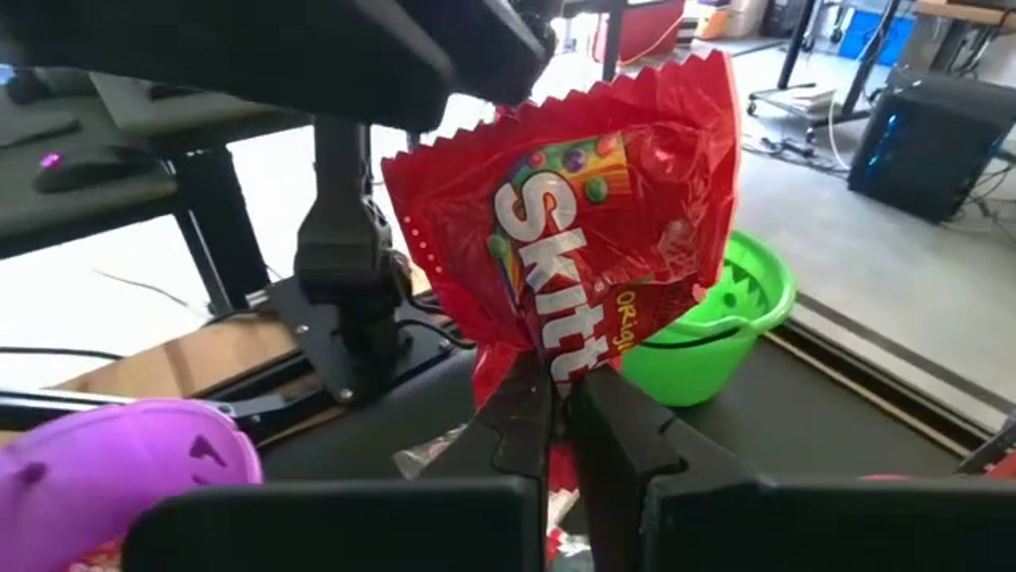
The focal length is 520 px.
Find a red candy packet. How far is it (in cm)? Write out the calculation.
Pixel: (565, 205)
Opposite edges: (433, 288), (736, 165)
Size in the image = √((736 - 433)² + (288 - 165)²) = 327 px
True size ≈ 6.0 cm
Depth = focal length · true size / size in the image = 520 · 6.0 / 327 = 9.5 cm
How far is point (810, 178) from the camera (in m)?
2.838
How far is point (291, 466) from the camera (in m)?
0.426
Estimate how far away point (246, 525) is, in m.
0.035
